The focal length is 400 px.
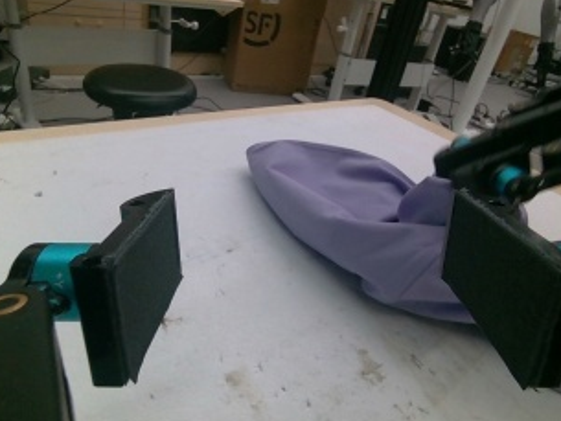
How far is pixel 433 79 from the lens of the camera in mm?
3059

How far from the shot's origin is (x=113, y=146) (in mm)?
375

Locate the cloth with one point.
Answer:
[337,201]

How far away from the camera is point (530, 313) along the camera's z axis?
74mm

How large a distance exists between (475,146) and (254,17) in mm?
2462

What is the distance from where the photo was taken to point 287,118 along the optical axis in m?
0.529

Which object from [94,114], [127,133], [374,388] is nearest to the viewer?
[374,388]

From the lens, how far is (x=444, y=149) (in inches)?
9.83

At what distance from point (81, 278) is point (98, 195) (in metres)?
0.259

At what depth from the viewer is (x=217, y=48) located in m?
2.648

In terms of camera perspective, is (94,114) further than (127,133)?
Yes

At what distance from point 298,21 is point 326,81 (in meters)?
0.609

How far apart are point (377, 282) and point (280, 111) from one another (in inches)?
13.93

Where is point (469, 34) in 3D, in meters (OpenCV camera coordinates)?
(0.894, -0.834, 1.884)

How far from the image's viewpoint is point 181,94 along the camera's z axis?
3.727ft

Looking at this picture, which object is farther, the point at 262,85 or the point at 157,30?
the point at 262,85

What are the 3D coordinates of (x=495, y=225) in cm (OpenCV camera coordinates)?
(4.5, 0.3, 8.5)

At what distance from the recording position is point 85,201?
0.298m
